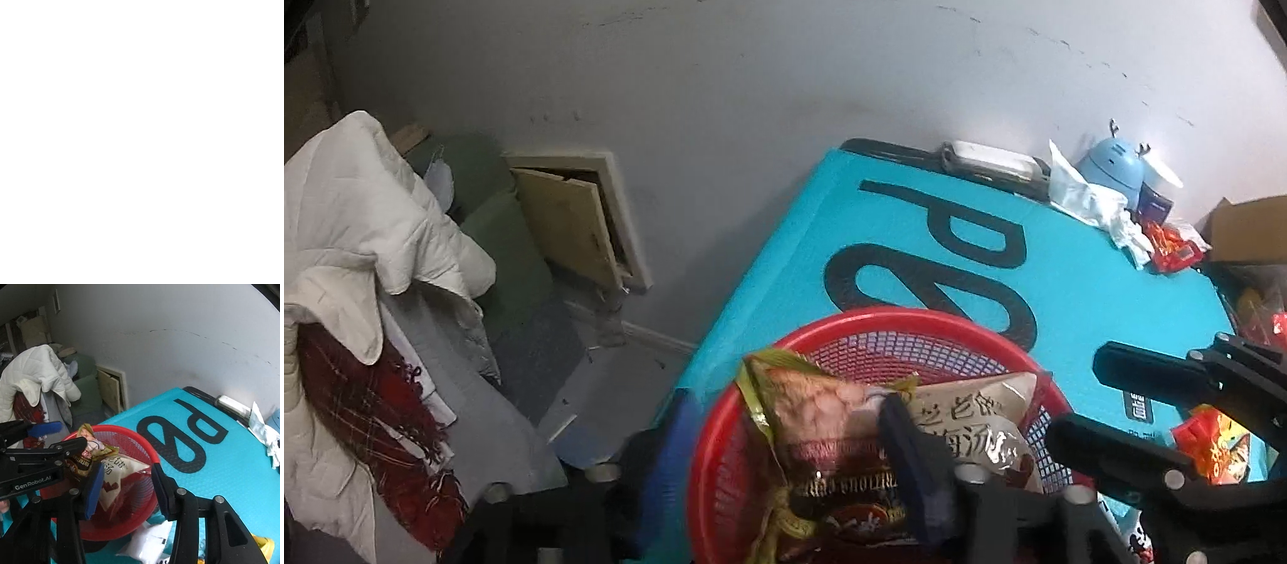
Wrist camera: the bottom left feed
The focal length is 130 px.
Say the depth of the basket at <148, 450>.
7.3 inches

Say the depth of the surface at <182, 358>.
17.3 inches

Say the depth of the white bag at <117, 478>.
5.5 inches

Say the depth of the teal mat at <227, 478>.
7.7 inches

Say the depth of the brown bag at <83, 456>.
6.3 inches

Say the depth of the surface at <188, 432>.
11.1 inches

